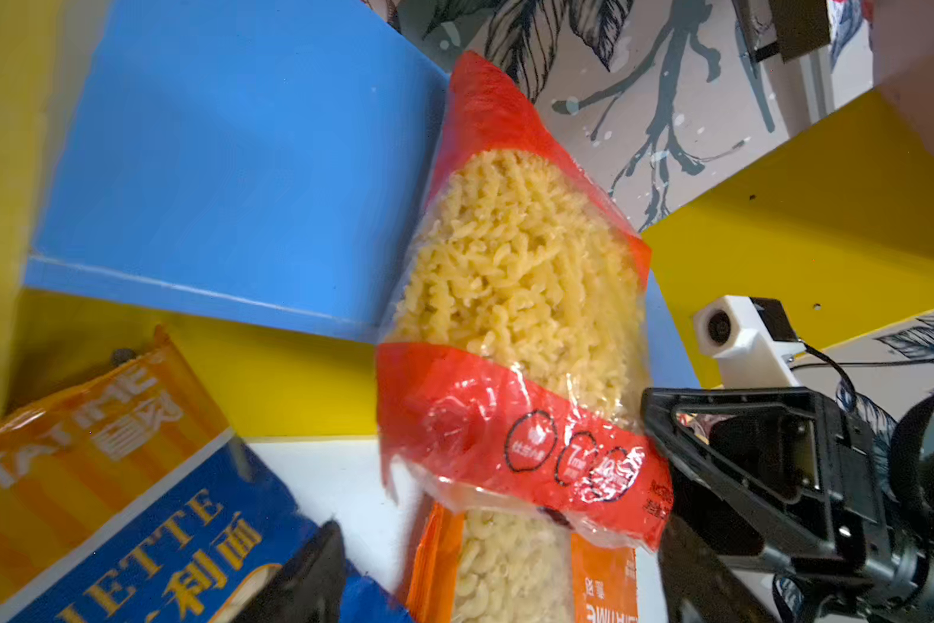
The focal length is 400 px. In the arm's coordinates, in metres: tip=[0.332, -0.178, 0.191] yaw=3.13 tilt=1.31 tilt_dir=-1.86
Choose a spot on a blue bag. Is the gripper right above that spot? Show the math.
Blue bag: at (137, 564)
Spot straight below the gripper: (397, 566)
Gap right in the picture ≈ -0.047 m
Gap up in the picture ≈ 0.007 m
Picture right, in the arm's axes = (cos(yaw), sin(yaw)) = (cos(3.13), sin(3.13)) = (-1.000, 0.012)
Picture up, in the arm's axes = (-sin(yaw), cos(yaw)) = (-0.012, -1.000)
Move = gap right * picture right + gap up * picture up = -0.047 * (-1.000, 0.012) + 0.007 * (-0.012, -1.000) = (0.047, -0.008) m
Target = tip + move = (0.332, -0.178) + (0.047, -0.008) = (0.379, -0.186) m
Length of the move = sqrt(0.047^2 + (-0.008)^2) = 0.048 m
Lined up (within 0.02 m)? 0.048 >= 0.02, so no
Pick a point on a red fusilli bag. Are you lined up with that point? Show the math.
Red fusilli bag: at (519, 304)
Spot straight below the gripper: (397, 566)
Gap right in the picture ≈ 0.009 m
Gap up in the picture ≈ 0.075 m
Picture right, in the arm's axes = (cos(yaw), sin(yaw)) = (cos(3.13), sin(3.13)) = (-1.000, 0.012)
Picture up, in the arm's axes = (-sin(yaw), cos(yaw)) = (-0.012, -1.000)
Move = gap right * picture right + gap up * picture up = 0.009 * (-1.000, 0.012) + 0.075 * (-0.012, -1.000) = (-0.010, -0.075) m
Target = tip + move = (0.332, -0.178) + (-0.010, -0.075) = (0.322, -0.253) m
Length of the move = sqrt((-0.010)^2 + (-0.075)^2) = 0.076 m
Lined up (within 0.02 m)? 0.076 >= 0.02, so no
